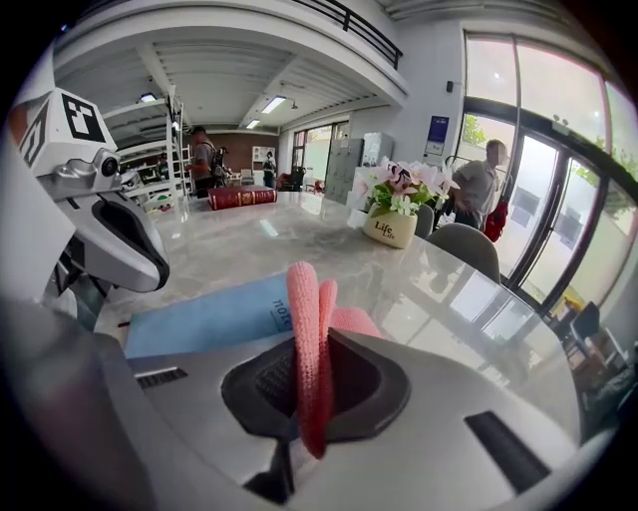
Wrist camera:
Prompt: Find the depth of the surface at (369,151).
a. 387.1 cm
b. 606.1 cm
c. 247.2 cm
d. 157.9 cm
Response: c. 247.2 cm

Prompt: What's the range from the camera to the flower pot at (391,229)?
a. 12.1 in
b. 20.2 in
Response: a. 12.1 in

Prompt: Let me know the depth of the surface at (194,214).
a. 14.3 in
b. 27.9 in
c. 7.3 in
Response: a. 14.3 in

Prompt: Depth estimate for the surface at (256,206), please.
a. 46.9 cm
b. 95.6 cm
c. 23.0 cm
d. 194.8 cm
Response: a. 46.9 cm

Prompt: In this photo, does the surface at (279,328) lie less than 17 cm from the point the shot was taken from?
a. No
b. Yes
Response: b. Yes

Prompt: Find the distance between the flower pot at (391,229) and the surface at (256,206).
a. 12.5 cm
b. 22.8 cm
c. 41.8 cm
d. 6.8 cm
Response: c. 41.8 cm

